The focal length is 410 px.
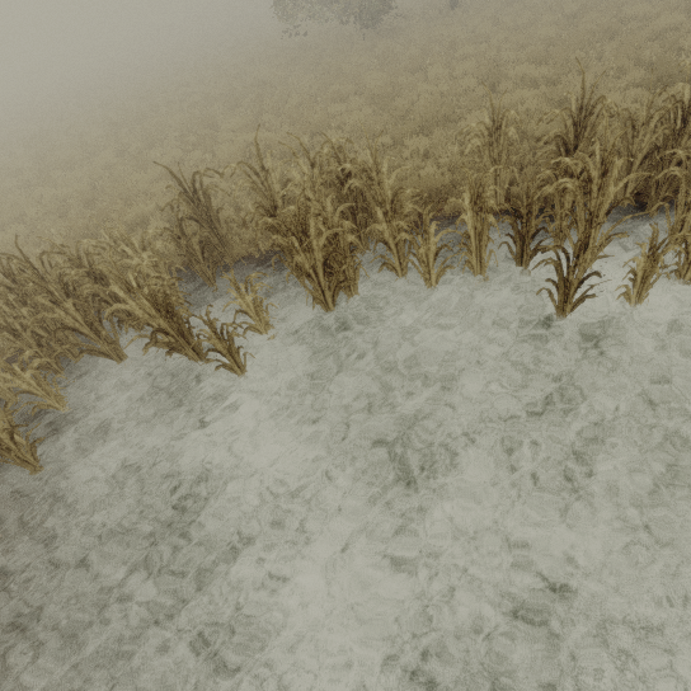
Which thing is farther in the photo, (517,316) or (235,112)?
(235,112)

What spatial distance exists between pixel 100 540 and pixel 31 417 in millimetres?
2759

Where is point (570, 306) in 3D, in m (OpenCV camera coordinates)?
(2.72, -0.47, 4.71)

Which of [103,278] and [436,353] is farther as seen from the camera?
[103,278]

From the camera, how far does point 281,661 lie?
3.46 m

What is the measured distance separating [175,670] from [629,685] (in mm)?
3491

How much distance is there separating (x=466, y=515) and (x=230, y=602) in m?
2.29

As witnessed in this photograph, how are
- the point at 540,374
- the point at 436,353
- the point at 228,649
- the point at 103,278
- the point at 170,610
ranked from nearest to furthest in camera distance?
the point at 228,649 < the point at 170,610 < the point at 540,374 < the point at 436,353 < the point at 103,278

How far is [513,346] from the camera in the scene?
492 cm

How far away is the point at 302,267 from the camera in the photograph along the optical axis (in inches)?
216

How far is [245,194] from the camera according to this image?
343 inches

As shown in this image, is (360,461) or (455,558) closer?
(455,558)

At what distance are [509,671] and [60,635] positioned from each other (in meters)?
3.97

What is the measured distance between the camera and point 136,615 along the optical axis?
3989mm

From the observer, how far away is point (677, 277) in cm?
464

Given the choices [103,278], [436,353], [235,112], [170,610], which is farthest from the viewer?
[235,112]

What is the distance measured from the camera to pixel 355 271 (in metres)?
5.94

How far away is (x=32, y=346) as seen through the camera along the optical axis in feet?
20.5

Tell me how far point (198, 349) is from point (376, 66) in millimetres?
14079

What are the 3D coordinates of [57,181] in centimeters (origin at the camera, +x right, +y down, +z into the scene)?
(-898, -519, 1307)

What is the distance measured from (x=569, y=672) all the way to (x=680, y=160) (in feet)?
18.7
